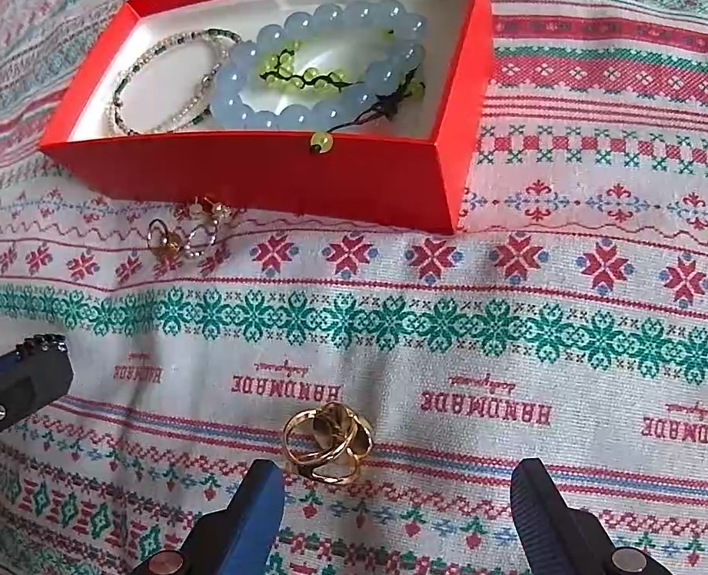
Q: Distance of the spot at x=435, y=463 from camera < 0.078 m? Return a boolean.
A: False
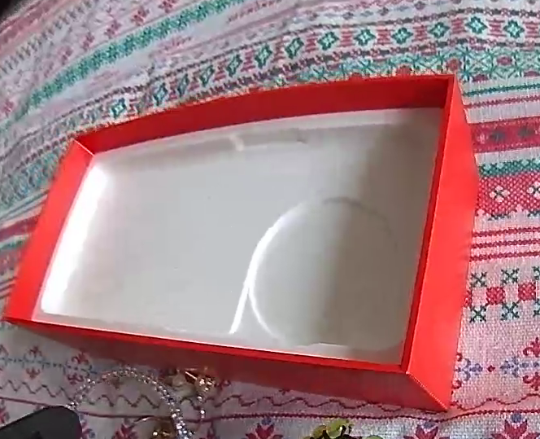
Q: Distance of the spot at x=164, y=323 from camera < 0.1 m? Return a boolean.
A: False
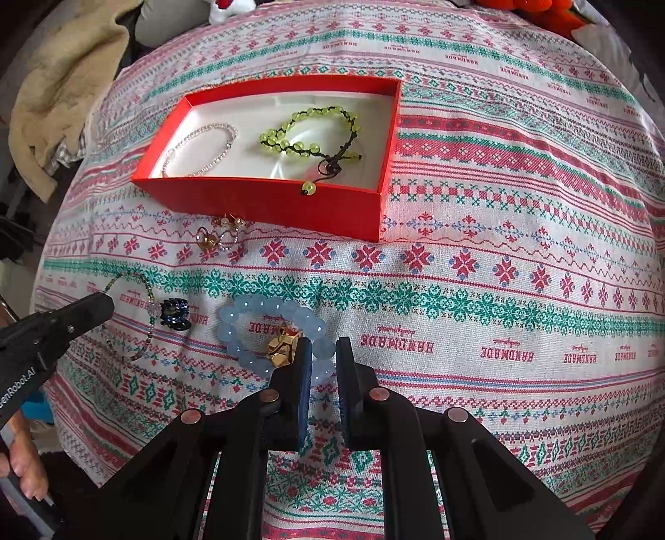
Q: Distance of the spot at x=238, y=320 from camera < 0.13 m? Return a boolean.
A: False
